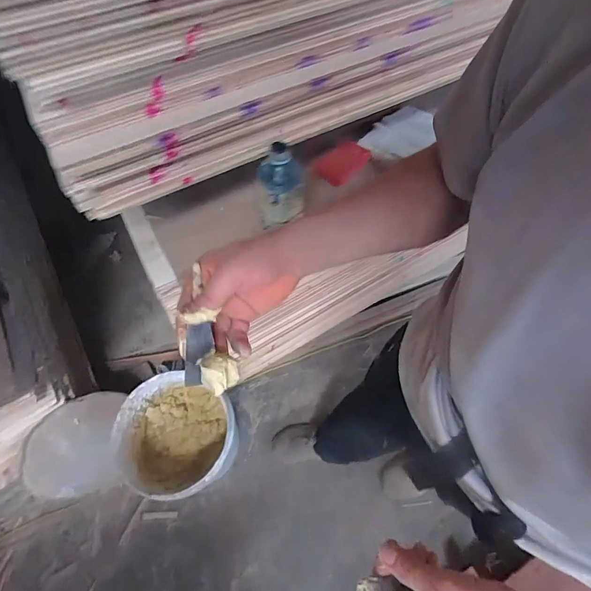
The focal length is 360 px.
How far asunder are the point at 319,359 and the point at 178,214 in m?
0.90

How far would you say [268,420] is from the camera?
4.373 feet

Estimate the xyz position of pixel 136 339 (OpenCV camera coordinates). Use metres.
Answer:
(-0.651, 0.173, 1.487)

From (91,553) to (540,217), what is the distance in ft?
4.86

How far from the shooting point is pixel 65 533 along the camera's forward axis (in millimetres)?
1188

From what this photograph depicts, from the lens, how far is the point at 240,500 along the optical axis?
44.24 inches

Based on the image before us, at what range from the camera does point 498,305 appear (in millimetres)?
260

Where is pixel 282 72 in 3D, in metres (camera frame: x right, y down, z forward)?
(-0.018, -0.298, 0.460)

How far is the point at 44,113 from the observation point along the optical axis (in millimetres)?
361

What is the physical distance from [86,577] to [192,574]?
317mm

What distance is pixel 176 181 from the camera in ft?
1.64

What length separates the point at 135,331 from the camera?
1.52 m

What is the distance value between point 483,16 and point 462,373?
1.807ft

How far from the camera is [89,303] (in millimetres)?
1483

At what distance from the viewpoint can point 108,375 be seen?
1376 millimetres

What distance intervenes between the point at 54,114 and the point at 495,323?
0.46 meters

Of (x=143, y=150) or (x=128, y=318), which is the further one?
(x=128, y=318)

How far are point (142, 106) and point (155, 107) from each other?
0.01m

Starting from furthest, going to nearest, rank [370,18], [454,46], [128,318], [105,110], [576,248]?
[128,318] > [454,46] > [370,18] > [105,110] > [576,248]

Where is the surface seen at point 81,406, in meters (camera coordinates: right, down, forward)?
(-0.637, 0.326, 1.097)

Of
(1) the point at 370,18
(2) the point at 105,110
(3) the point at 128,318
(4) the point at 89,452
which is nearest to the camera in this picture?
(2) the point at 105,110

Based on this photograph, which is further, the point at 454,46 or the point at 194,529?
the point at 194,529

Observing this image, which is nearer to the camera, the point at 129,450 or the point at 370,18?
the point at 370,18
